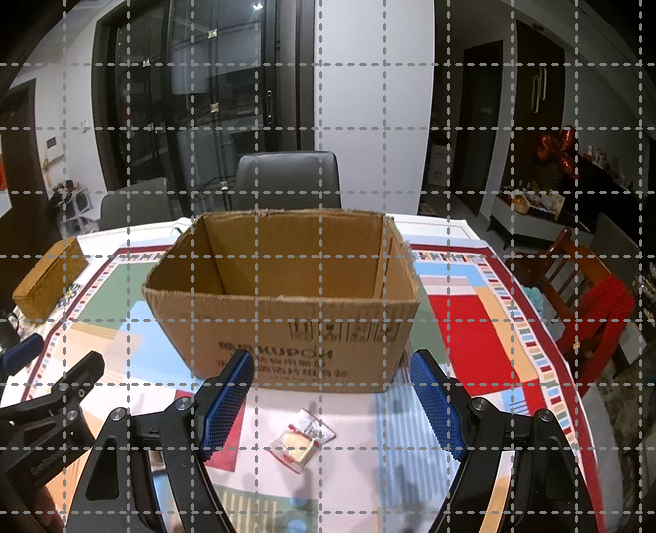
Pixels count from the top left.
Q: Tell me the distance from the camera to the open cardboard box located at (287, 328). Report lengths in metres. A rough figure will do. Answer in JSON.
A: {"estimate_m": 0.2}
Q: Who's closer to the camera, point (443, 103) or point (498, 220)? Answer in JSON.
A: {"estimate": "point (498, 220)"}
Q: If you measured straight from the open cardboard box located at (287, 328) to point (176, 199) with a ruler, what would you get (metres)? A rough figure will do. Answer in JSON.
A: {"estimate_m": 1.7}
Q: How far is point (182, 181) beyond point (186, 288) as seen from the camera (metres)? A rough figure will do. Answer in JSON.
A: {"estimate_m": 1.1}
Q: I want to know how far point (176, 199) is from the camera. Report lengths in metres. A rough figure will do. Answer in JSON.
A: {"estimate_m": 1.4}
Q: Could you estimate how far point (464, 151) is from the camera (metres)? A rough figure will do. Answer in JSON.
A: {"estimate_m": 2.6}
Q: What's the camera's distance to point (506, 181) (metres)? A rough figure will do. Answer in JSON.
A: {"estimate_m": 1.8}
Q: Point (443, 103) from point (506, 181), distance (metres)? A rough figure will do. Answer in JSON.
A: {"estimate_m": 1.7}
